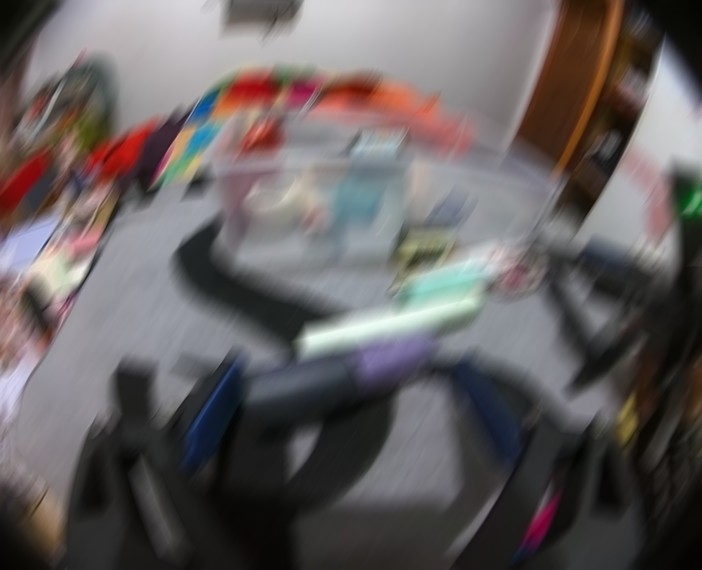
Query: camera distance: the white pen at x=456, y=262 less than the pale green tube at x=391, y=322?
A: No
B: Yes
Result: A
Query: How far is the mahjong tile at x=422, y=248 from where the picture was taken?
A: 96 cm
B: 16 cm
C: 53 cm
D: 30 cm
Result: B
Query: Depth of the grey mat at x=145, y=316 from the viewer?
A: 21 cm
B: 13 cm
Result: B
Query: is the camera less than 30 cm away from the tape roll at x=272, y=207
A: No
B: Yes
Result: B
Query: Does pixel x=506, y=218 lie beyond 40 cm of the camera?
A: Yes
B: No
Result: B
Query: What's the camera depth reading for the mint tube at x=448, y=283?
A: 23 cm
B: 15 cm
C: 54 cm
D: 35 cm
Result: B
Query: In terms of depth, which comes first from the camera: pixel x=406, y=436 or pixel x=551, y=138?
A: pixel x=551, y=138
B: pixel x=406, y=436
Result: B
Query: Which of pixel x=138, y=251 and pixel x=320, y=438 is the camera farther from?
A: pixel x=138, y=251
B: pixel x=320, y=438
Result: A
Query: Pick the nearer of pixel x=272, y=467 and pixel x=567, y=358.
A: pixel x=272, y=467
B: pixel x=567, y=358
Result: A
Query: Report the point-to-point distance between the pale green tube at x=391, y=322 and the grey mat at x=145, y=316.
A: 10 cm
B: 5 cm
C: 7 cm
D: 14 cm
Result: D
